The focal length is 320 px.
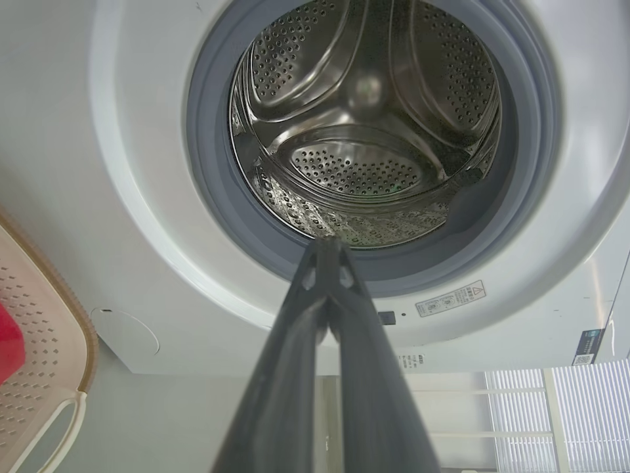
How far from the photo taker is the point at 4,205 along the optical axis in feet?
1.309

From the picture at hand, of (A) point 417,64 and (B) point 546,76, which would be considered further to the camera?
(A) point 417,64

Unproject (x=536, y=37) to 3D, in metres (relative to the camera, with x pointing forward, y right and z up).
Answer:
(0.228, 0.168, 0.152)

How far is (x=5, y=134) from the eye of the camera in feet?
1.117

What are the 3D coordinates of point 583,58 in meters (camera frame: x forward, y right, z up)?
(0.228, 0.206, 0.137)

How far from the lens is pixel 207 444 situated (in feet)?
2.563

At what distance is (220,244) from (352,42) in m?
0.442

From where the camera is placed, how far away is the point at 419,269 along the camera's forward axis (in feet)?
1.223

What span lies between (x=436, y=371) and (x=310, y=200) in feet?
1.497

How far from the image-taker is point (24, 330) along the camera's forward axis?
15.44 inches

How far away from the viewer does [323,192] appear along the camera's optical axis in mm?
773

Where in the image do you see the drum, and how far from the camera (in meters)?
(369, 124), 0.663 meters

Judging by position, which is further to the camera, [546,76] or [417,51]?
[417,51]

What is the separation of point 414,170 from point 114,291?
599 mm

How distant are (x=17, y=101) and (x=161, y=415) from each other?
23.85 inches

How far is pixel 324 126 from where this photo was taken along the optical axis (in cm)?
68.2

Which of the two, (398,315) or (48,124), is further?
(398,315)

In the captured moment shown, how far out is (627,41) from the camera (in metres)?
0.212
